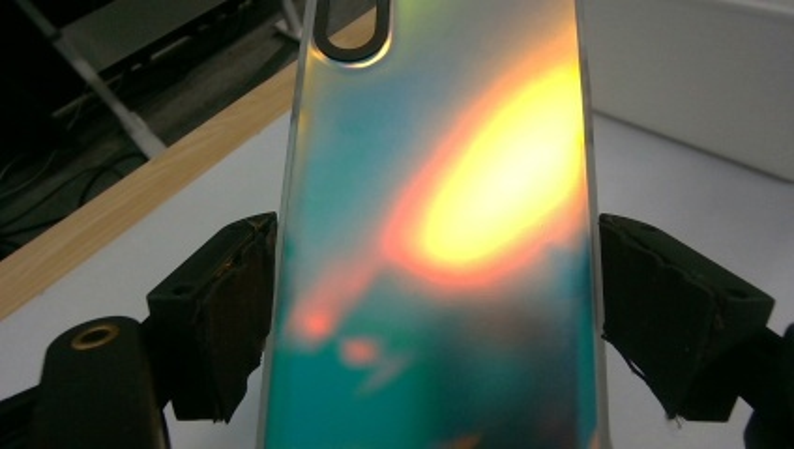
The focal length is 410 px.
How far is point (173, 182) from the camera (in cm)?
36.9
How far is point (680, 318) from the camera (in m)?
0.070
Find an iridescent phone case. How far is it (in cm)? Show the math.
Position in the image: (433, 352)
Edges: (283, 224), (590, 224)
Size in pixels = 590 - 283 = 307 px
Physical size ≈ 6.5 cm
Distance from the camera = focal length × physical size / size in pixels = 410 × 6.5 / 307 = 8.7 cm
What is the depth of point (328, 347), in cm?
8.3
